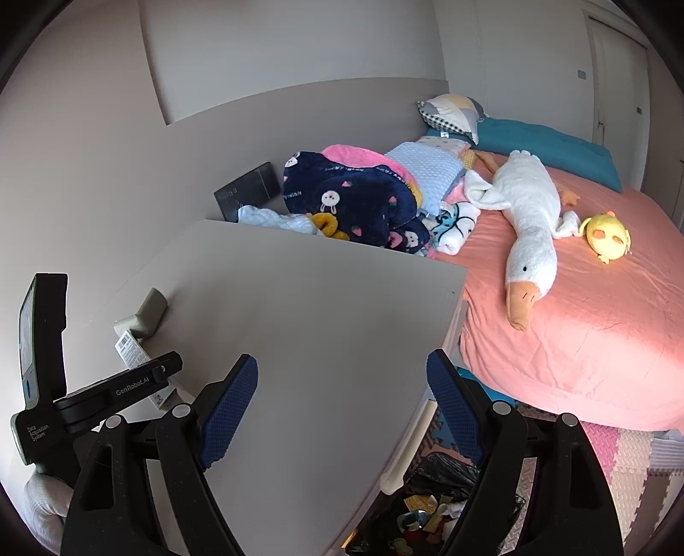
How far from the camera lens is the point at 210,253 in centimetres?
36.3

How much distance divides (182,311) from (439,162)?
2.863 feet

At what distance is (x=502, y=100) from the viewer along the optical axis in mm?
1672

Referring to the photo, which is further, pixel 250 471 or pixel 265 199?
pixel 265 199

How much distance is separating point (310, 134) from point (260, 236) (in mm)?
472

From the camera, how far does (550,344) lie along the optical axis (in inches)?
20.02

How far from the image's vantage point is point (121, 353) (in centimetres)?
20.3

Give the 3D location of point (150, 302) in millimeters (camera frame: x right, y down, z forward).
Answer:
(-234, 18, 259)

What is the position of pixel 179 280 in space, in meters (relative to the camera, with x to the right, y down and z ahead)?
(-0.236, -0.010, 0.329)

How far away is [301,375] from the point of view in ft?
0.635

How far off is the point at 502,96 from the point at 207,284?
2.830 metres

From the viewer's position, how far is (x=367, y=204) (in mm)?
458

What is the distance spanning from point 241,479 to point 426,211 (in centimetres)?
68.5

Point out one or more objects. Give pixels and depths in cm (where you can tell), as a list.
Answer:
- goose plush (530, 231): 56.7 cm
- carton (130, 349): 20.7 cm
- navy blanket (355, 196): 47.0 cm
- pink bed (599, 321)
- black trash bag (440, 504)
- yellow plush (606, 235)

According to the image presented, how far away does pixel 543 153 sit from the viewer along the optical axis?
42.04 inches

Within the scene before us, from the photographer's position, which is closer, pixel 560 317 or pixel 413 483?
pixel 560 317

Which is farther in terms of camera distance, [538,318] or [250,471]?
[538,318]

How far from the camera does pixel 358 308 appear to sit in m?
0.233
